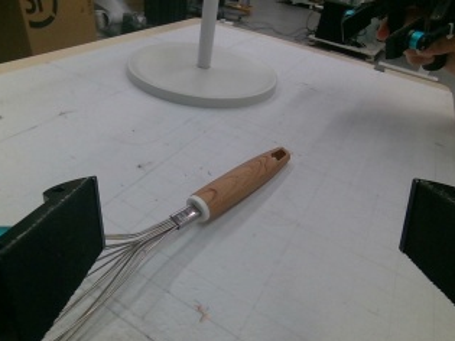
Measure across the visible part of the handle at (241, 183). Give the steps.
Physical size ≈ 2.4 cm
Opposite edges: (232, 169), (249, 194)
Size in pixels = √((249 − 232)² + (194 − 169)²) = 30 px
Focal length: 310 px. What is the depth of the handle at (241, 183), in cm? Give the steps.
Distance from the camera = focal length × physical size / size in pixels = 310 × 2.4 / 30 = 24.8 cm
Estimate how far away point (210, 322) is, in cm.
16.9
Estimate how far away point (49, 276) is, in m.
0.067
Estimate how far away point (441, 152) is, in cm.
37.1
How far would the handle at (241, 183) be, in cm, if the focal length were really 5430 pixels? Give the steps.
Distance from the camera = focal length × physical size / size in pixels = 5430 × 2.4 / 30 = 434.4 cm
